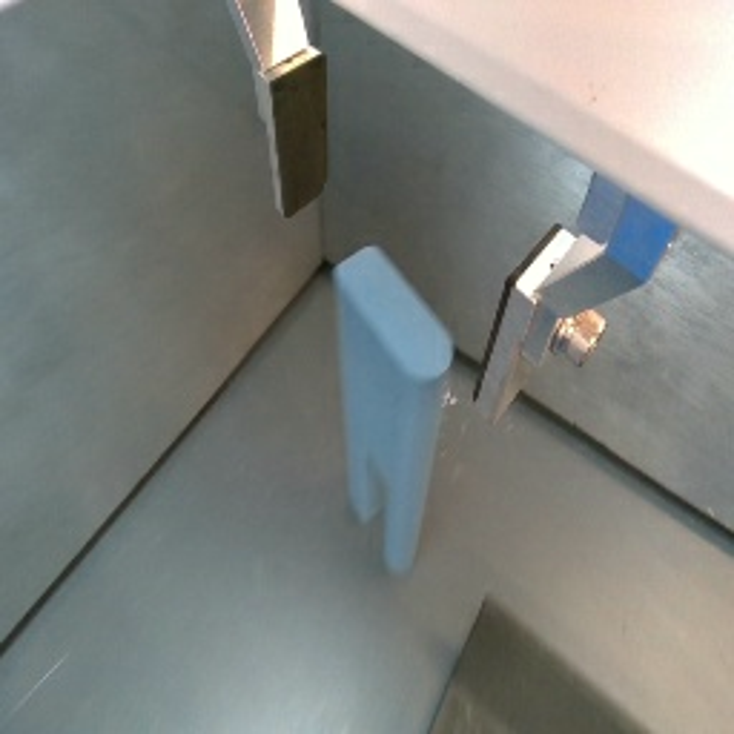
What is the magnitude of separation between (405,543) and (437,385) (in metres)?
0.111

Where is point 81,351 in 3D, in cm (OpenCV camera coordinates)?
(-16.9, -0.9, 27.3)

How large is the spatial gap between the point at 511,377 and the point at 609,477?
21.6 centimetres

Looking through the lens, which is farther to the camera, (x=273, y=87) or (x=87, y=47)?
(x=87, y=47)

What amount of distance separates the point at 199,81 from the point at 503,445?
287mm

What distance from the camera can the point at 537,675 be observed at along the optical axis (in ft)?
0.704

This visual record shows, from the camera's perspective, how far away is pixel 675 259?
0.273 meters

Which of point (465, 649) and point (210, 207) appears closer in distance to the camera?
point (465, 649)

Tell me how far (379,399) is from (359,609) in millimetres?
124

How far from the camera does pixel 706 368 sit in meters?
0.268

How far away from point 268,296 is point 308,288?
0.040 m

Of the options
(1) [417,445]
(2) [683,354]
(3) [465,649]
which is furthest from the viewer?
(2) [683,354]

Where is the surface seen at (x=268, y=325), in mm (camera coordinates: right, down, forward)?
(-70, -26, 350)

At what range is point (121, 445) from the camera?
285 mm

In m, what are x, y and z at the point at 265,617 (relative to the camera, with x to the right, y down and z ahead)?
(-0.054, 0.107, 0.258)

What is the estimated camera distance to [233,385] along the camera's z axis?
333mm

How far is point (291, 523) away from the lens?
284 millimetres

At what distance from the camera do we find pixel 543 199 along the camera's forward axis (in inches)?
11.85

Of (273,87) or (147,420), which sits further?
(147,420)

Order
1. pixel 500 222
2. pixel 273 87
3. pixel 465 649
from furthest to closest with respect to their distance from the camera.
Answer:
pixel 500 222, pixel 465 649, pixel 273 87

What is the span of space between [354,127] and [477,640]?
0.949ft

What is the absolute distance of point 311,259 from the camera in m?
0.374

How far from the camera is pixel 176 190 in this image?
12.11 inches
